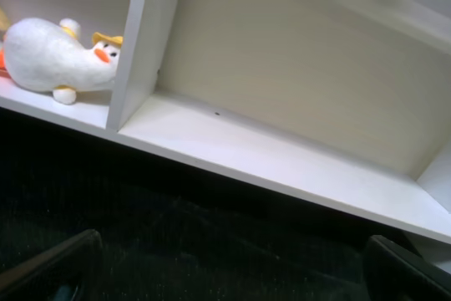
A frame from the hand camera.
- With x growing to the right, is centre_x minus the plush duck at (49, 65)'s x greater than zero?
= yes
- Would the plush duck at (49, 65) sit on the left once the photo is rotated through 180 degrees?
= no
